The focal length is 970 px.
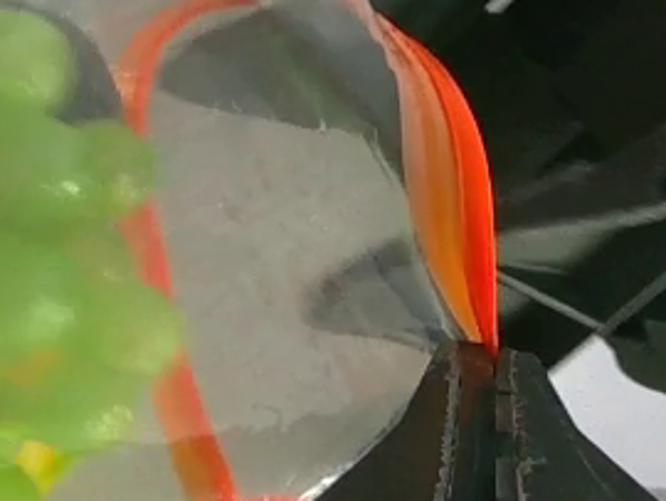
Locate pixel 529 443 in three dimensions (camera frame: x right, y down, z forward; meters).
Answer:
(0.020, 0.020, 0.097)

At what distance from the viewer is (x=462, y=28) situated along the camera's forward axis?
25.6 cm

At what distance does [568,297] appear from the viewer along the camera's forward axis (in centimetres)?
22.2

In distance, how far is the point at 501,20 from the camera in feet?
0.833

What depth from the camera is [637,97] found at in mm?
230

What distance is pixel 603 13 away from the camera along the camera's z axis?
23.8 centimetres

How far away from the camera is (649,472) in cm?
100.4

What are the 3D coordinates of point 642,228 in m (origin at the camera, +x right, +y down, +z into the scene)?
(0.071, -0.005, 0.217)

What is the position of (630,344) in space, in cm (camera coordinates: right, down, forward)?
(10.6, 3.4, 33.7)

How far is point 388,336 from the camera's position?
0.448ft

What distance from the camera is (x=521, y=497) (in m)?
0.083

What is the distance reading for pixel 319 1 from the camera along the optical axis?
149 mm
